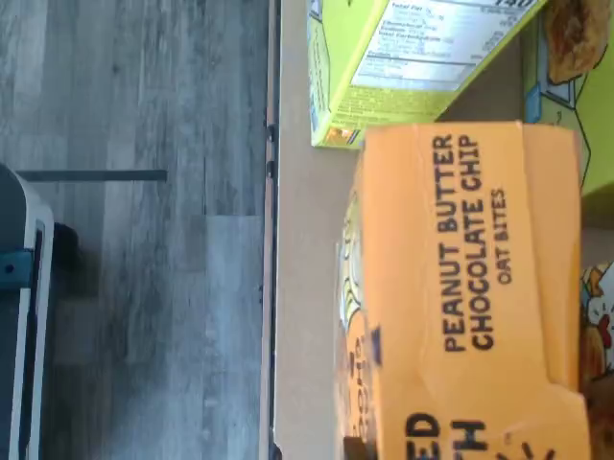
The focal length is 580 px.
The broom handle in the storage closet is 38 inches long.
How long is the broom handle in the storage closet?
38 inches
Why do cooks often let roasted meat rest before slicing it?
Resting helps the meat keep more of its juices when it is cut.
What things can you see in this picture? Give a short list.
Orange box, green boxes, tan shelf, grey floor
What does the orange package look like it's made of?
It looks like it's made of thin printed cardboard.
Compute the depth of the tan shelf board at (307, 288) in camera coordinates. [meters] Format: JSON
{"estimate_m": 0.27}
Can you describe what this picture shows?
An orange box of peanut butter chocolate chip oat bites is seen close up above a tan surface, with green food boxes nearby and a grey wood-look floor to the left.
What's the spatial distance between the tan shelf board at (307, 288) and the spot at pixel (467, 91) in meters? Format: JSON
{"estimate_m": 0.13}
